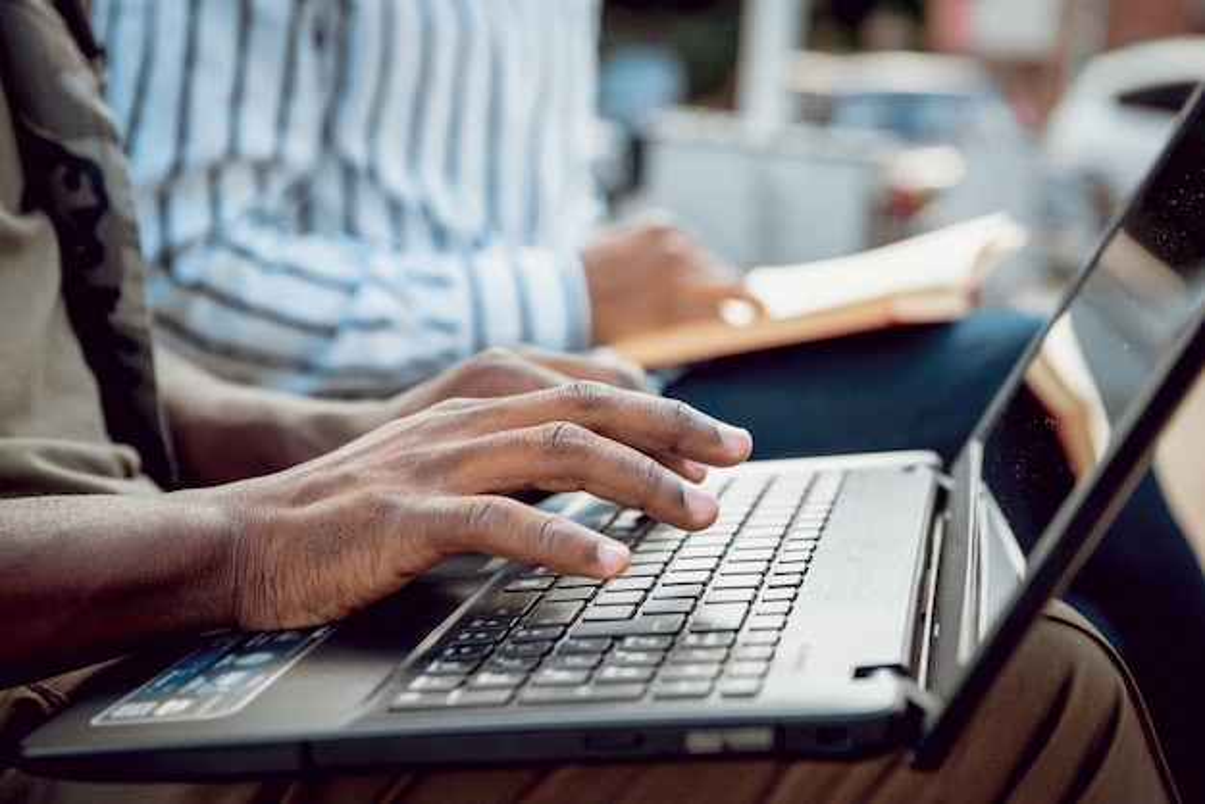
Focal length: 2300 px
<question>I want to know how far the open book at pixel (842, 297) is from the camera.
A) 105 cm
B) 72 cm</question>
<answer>A</answer>
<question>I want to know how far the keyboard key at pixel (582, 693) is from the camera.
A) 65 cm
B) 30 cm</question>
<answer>A</answer>
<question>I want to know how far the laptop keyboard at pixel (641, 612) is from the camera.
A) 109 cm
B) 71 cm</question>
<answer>B</answer>
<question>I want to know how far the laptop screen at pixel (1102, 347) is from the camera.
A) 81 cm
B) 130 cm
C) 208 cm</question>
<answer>A</answer>
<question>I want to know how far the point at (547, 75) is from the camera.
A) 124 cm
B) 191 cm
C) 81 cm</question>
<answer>A</answer>
